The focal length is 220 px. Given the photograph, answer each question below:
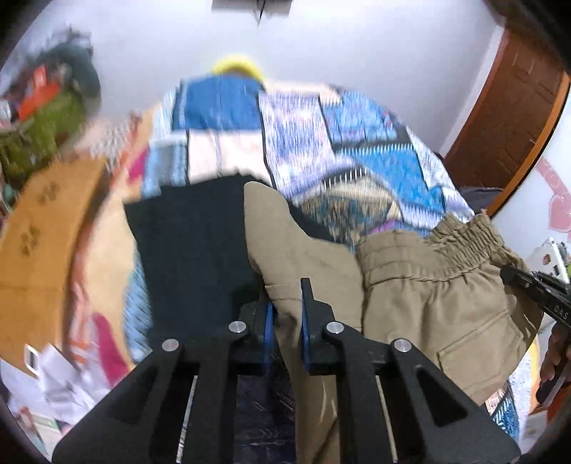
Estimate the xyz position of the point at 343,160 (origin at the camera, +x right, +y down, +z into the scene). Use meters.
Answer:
(0.108, -0.132, 0.395)

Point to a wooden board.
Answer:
(39, 243)

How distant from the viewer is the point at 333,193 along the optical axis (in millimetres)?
334

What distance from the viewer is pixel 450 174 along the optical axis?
1740mm

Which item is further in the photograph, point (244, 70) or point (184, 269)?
point (244, 70)

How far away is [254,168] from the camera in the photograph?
1.370 feet

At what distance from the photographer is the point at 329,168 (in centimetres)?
38.9

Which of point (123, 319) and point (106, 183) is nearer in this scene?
point (123, 319)

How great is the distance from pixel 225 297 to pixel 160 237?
12.6 cm

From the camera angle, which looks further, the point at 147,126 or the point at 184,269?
the point at 147,126

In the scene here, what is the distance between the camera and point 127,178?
328 millimetres

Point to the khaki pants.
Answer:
(428, 296)

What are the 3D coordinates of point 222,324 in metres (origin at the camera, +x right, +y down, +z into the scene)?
(-0.071, 0.104, 0.220)

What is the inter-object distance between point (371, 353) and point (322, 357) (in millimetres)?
18

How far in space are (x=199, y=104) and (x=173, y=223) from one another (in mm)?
301

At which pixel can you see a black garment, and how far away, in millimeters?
[193, 243], 278 millimeters

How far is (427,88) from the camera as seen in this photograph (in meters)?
1.216

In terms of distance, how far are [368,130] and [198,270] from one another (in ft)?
1.652

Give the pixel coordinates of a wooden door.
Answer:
[507, 118]

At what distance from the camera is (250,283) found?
25.8 centimetres

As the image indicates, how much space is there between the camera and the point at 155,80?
0.859m
